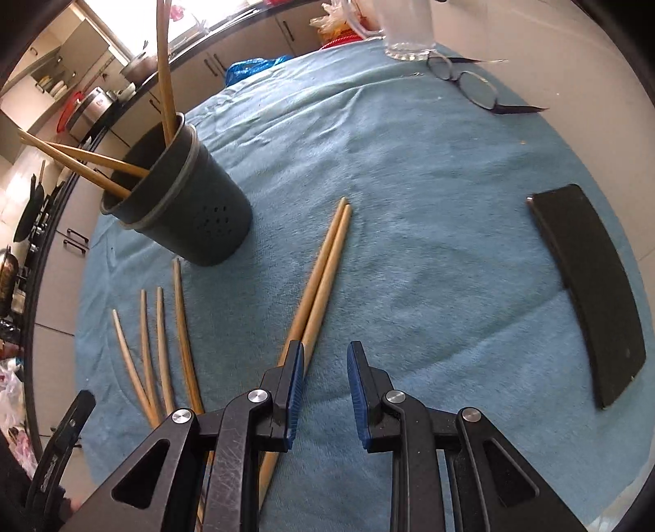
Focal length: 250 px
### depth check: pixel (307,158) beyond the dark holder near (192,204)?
Yes.

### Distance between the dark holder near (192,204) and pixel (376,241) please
4.7 inches.

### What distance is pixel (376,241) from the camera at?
6.3 inches.

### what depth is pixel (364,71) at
9.4 inches.

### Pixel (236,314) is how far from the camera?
6.8 inches.

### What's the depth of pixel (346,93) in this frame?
8.8 inches.

